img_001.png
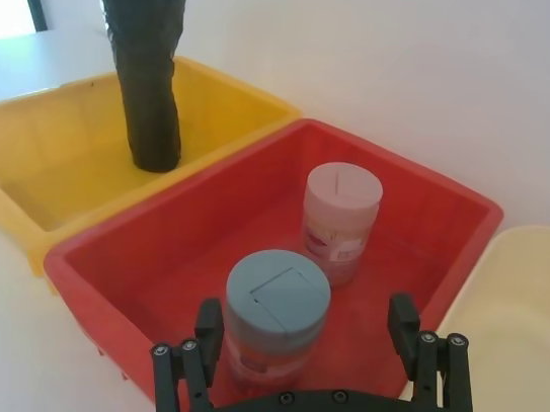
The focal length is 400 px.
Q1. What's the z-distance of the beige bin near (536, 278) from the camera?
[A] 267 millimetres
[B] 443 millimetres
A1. [A] 267 millimetres

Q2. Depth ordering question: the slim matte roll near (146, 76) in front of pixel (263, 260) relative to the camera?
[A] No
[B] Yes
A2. [A] No

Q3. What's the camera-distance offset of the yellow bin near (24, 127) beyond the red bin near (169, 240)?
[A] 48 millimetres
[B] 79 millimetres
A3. [B] 79 millimetres

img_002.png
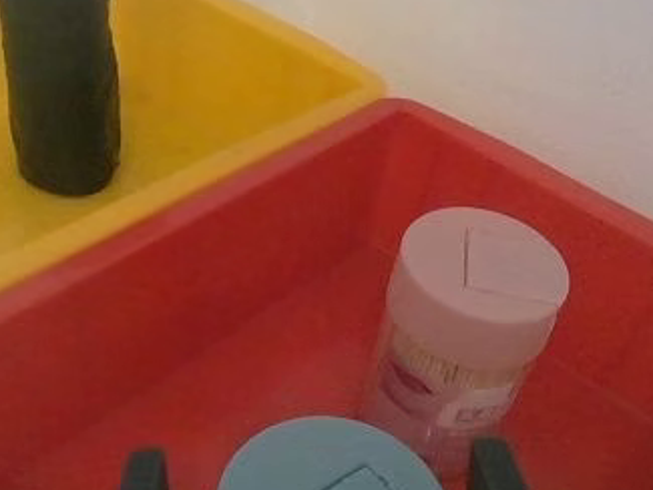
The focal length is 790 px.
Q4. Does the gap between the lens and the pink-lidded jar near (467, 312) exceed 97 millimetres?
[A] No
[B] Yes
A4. [B] Yes

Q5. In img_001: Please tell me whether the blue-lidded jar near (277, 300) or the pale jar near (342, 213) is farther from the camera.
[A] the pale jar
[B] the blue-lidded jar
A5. [A] the pale jar

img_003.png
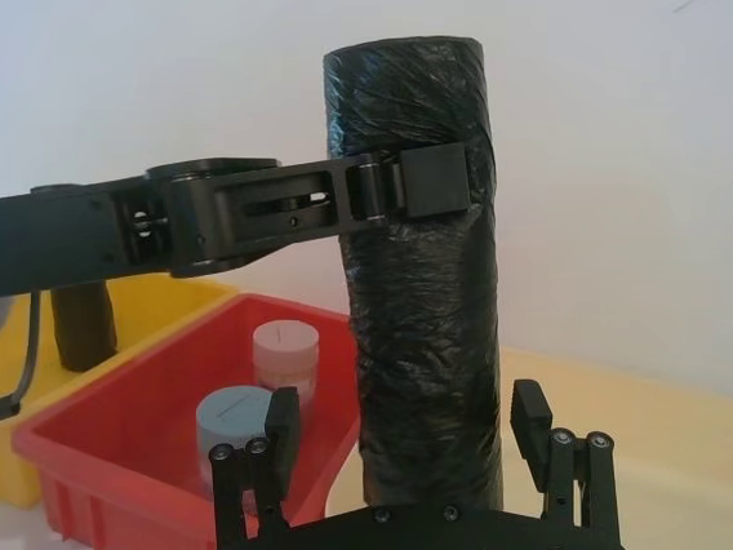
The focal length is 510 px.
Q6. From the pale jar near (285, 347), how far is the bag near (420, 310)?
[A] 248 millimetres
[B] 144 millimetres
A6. [A] 248 millimetres

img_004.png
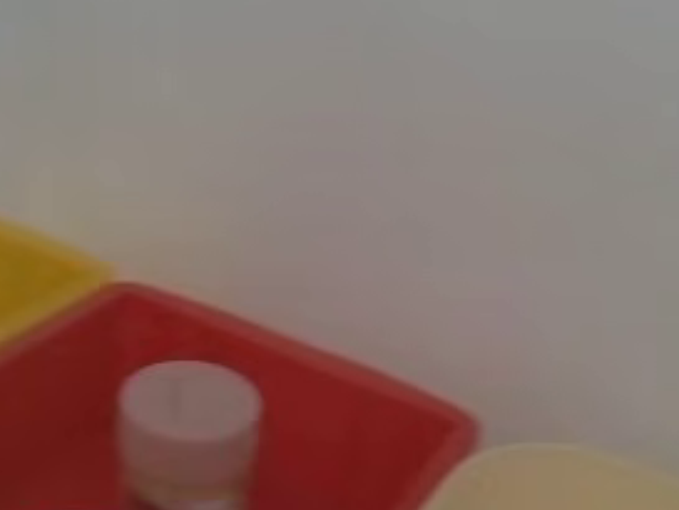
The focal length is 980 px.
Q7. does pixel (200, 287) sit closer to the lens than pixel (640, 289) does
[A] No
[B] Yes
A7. [A] No

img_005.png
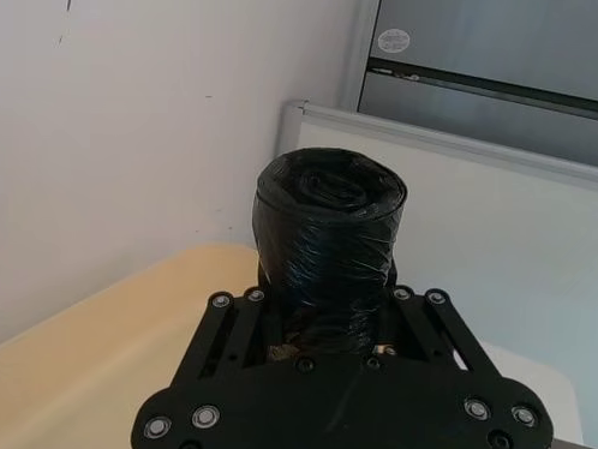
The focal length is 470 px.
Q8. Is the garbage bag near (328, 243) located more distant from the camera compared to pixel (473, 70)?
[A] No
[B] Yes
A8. [A] No

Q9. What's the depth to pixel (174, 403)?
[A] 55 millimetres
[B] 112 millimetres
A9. [B] 112 millimetres

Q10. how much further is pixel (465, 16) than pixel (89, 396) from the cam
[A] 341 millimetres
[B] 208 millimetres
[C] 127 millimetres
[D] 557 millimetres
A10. [D] 557 millimetres

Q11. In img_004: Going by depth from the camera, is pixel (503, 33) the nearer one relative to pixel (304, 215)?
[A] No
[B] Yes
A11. [B] Yes

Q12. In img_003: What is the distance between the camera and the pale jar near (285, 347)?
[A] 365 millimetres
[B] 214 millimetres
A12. [A] 365 millimetres

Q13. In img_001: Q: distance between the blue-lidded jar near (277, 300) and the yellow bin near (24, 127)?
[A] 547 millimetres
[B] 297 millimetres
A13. [B] 297 millimetres

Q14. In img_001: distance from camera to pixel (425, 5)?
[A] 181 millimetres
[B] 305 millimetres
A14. [B] 305 millimetres

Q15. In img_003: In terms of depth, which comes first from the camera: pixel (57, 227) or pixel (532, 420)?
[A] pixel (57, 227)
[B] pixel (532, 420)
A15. [A] pixel (57, 227)

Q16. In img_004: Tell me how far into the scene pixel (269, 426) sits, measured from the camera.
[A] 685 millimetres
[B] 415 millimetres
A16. [B] 415 millimetres

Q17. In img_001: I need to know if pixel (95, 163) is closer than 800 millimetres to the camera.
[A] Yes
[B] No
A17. [A] Yes

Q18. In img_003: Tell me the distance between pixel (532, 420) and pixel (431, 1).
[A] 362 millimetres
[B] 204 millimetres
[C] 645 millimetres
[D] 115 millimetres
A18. [A] 362 millimetres

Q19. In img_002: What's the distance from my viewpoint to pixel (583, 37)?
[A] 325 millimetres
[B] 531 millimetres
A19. [A] 325 millimetres

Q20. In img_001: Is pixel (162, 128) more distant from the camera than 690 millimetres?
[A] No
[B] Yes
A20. [A] No

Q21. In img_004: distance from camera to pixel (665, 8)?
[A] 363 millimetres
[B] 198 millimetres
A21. [A] 363 millimetres

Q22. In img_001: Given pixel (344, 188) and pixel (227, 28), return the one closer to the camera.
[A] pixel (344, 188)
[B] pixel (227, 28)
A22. [A] pixel (344, 188)

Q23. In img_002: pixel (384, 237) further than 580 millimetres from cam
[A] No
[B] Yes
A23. [A] No

